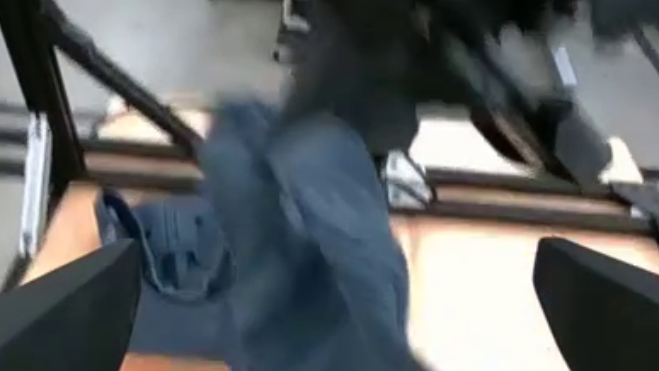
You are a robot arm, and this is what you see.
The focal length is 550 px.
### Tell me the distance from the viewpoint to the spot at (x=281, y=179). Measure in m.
0.175 m

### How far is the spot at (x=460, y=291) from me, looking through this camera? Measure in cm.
62.7 cm

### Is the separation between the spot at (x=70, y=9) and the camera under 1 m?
No

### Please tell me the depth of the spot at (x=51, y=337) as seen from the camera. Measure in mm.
71 mm

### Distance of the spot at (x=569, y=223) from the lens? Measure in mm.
702 mm

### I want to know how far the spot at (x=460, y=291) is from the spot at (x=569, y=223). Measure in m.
0.181 m

